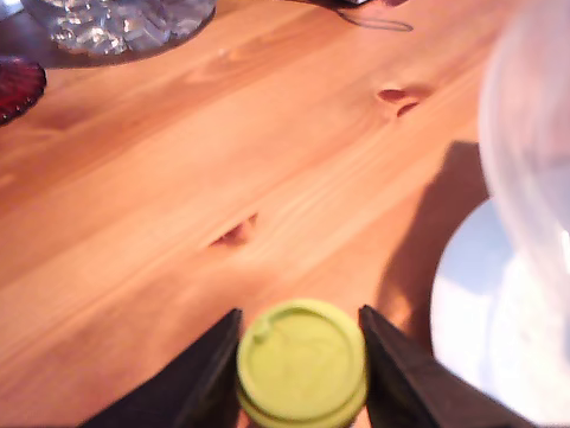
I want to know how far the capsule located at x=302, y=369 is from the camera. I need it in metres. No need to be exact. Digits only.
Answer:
0.11
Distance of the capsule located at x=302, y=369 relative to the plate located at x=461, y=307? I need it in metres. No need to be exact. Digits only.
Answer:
0.12
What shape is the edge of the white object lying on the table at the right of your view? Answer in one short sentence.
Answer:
Its visible edge is curved, like part of a circle.
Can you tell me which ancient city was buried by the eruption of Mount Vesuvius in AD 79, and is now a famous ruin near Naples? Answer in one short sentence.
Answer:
The city was Pompeii.
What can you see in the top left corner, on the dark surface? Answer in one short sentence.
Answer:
There is a cluster of clear, shiny, glass-like pieces.
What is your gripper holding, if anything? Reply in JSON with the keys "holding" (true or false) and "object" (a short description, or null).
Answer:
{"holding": true, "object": "yellow-green object with a round top"}
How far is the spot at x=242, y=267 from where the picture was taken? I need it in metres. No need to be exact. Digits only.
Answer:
0.25
